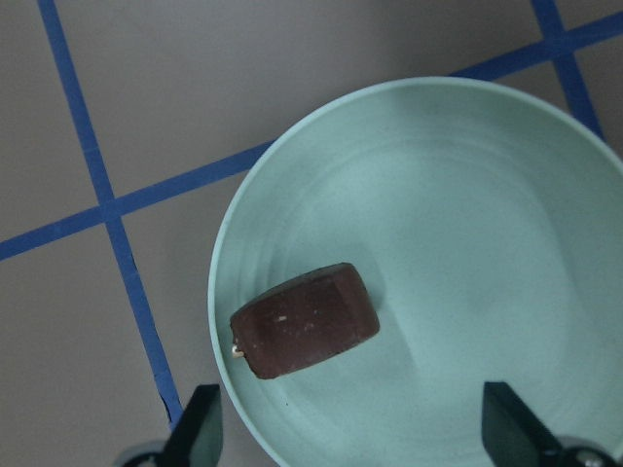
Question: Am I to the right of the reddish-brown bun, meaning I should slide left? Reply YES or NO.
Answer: YES

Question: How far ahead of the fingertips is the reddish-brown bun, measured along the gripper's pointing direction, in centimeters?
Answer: 2.8 centimeters

